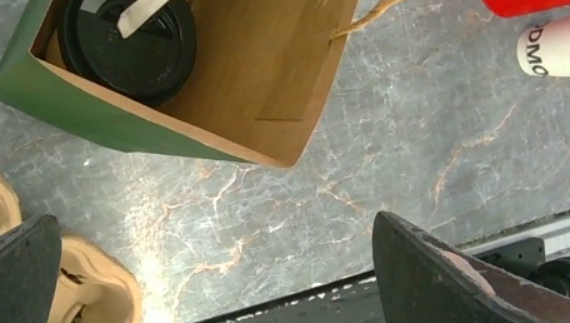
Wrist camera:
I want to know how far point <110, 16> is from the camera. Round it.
12 in.

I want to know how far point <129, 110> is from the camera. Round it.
7 in.

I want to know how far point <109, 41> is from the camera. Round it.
12 in.

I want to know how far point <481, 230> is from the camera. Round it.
27 in.

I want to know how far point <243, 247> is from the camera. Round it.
20 in.

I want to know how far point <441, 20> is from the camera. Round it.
25 in.

